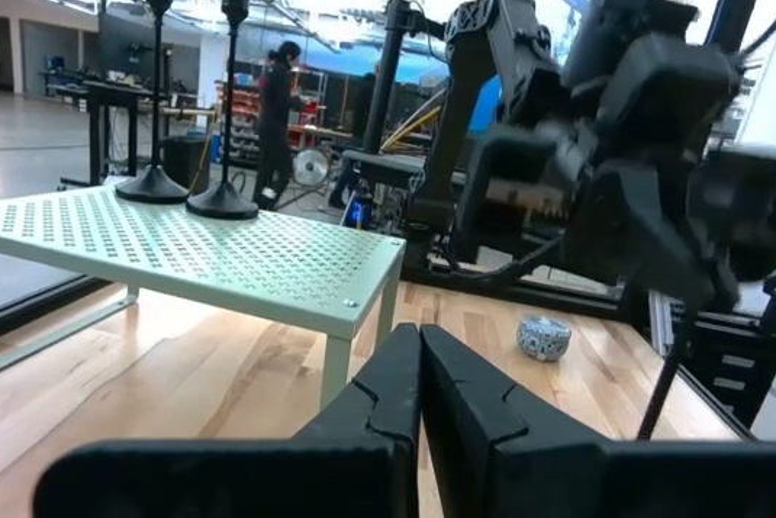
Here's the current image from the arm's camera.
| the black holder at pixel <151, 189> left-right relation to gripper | Left |
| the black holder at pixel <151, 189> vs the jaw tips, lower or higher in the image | Higher |
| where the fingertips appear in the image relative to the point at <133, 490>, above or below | Above |
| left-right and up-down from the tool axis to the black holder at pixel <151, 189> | 24.1 cm to the left; 3.8 cm down |
